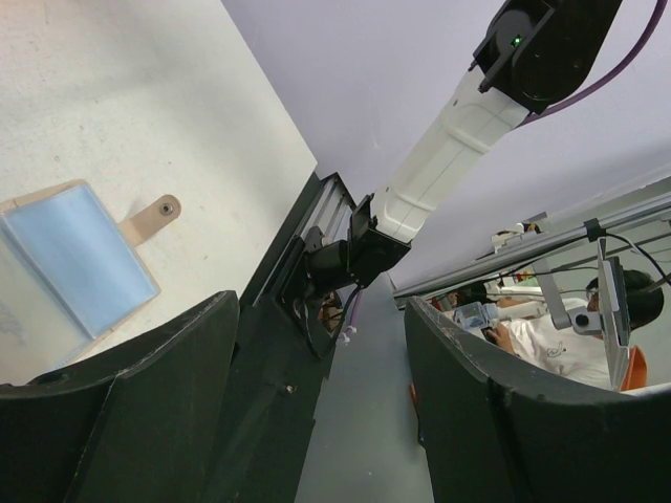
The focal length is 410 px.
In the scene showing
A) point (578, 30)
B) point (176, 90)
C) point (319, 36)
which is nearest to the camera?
point (578, 30)

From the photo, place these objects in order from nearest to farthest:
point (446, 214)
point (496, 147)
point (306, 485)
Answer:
point (306, 485) < point (496, 147) < point (446, 214)

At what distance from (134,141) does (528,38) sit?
343mm

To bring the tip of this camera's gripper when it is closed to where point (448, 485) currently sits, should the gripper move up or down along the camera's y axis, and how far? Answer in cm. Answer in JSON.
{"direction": "down", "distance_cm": 3.4}

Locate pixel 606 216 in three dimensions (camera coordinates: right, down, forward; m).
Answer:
(0.502, -0.073, 0.749)

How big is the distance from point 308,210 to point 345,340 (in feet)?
0.705

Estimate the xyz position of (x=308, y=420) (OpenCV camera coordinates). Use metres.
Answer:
(-0.027, 0.181, 0.453)

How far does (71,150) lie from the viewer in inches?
12.36

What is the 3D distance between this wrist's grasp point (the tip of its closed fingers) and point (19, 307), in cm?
19.9

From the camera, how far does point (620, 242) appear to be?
0.736 metres

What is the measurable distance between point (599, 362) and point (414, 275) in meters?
1.183

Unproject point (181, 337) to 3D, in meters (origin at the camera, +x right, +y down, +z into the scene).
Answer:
(-0.037, 0.020, 0.099)

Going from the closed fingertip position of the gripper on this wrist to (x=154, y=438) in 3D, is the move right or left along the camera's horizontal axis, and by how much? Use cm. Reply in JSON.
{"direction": "left", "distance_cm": 3.2}

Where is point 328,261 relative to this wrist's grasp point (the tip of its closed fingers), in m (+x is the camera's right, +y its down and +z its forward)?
(-0.001, -0.010, 0.391)

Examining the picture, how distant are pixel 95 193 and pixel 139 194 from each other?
43 mm

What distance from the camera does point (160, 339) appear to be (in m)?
0.098

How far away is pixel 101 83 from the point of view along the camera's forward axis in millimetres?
365

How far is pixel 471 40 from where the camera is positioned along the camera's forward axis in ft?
2.163

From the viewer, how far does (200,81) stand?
0.514m

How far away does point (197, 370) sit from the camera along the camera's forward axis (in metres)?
0.109

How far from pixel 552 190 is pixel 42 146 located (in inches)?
31.01

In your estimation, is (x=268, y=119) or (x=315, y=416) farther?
(x=268, y=119)

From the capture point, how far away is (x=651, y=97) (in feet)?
2.175

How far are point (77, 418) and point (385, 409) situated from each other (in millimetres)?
638

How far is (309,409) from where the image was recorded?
18.26 inches

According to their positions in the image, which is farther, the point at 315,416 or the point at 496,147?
the point at 496,147
